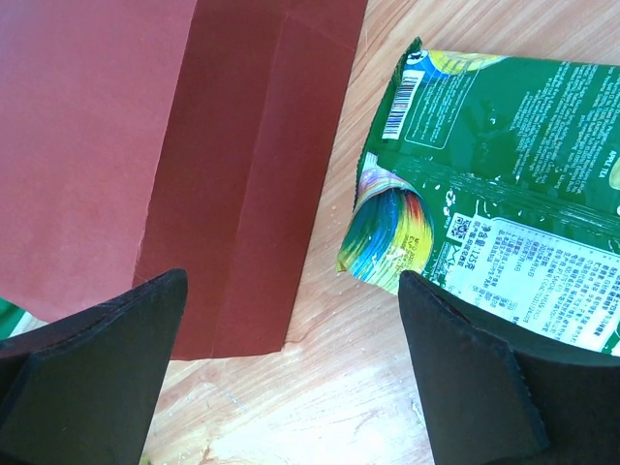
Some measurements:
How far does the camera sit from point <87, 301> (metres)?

0.205

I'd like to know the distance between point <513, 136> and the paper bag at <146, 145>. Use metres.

0.168

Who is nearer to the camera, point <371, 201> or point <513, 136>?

point <513, 136>

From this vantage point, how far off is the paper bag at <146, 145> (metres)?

0.182

